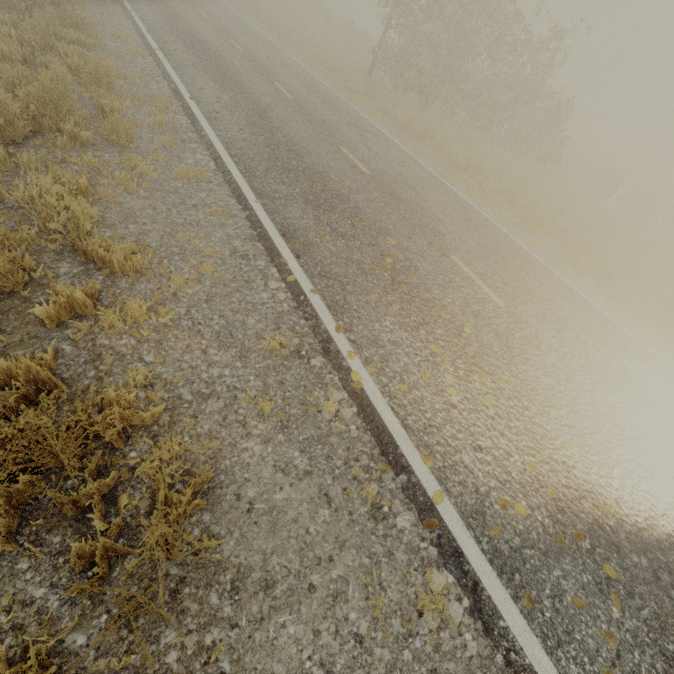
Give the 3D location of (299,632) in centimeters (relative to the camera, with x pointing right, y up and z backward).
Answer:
(-28, -218, -248)

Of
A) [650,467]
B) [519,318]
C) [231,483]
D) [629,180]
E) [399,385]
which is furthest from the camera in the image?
[629,180]

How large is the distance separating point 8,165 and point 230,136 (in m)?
4.24

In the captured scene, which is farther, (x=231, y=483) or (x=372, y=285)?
(x=372, y=285)

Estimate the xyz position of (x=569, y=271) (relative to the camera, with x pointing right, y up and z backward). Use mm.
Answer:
(6460, 1831, -9375)

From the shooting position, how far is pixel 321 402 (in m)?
3.89

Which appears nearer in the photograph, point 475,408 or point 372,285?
point 475,408

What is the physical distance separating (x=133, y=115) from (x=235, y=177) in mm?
3009

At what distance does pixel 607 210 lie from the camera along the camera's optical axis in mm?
16609

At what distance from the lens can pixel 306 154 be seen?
27.3 ft

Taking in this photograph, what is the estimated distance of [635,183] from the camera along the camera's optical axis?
1236 inches

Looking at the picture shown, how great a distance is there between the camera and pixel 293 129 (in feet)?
30.3

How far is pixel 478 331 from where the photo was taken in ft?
18.0

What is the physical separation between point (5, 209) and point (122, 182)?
1.57 meters

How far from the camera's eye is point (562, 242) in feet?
36.8

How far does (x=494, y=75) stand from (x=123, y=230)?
20.7m

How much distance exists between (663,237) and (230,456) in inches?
862

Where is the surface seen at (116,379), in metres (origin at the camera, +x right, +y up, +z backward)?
(-2.16, -0.42, -3.30)

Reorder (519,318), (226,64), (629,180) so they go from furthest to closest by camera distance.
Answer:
(629,180), (226,64), (519,318)

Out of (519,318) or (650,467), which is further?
(519,318)

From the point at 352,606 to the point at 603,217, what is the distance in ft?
58.0

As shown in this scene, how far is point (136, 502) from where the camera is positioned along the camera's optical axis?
104 inches

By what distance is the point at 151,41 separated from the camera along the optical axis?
10812 millimetres
